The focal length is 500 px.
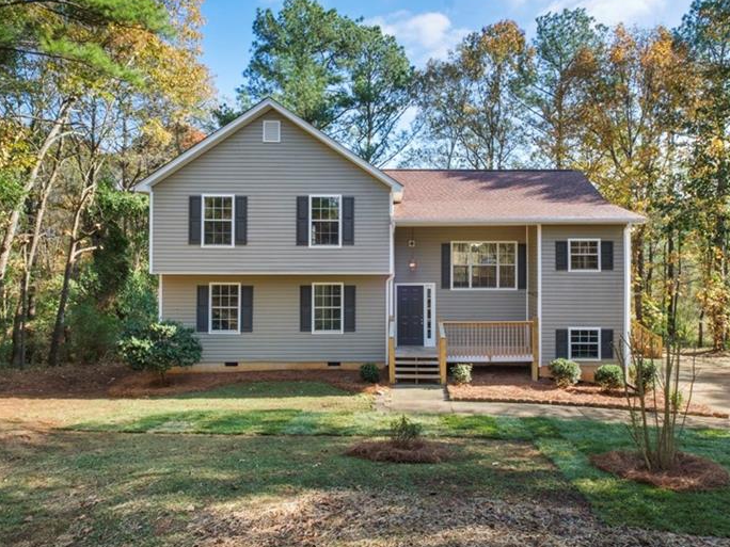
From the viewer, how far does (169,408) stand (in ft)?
34.6

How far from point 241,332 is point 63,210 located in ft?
35.8

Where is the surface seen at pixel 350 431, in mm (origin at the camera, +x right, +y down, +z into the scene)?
(-203, 2575, 8302)

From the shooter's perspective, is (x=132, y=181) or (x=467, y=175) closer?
(x=467, y=175)

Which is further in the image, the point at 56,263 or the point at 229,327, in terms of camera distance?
the point at 56,263

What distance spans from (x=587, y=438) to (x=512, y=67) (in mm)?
20132

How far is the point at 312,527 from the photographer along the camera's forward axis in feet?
14.5

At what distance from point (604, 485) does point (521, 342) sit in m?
8.35

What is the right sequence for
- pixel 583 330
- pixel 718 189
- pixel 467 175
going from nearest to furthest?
pixel 718 189
pixel 583 330
pixel 467 175

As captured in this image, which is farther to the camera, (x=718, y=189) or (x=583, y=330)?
(x=583, y=330)

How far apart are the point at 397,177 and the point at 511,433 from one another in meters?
10.9

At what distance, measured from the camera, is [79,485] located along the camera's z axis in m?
5.73

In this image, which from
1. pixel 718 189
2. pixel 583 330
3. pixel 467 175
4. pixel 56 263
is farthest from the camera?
pixel 56 263

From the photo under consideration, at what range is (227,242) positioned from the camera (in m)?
14.1

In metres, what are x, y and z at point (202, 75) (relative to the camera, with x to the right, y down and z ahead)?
(-5.84, -7.24, 18.80)

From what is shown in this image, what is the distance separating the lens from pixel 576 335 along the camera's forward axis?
13.6 metres

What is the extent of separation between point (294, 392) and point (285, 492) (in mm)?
6866

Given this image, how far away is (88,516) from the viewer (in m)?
4.85

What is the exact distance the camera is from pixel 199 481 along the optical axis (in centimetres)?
567

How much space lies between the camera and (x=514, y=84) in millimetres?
23151

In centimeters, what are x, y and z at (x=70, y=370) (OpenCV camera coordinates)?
(-866, 288, 1580)

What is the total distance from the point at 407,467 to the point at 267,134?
35.0ft

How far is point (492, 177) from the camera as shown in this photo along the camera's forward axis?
55.3 feet
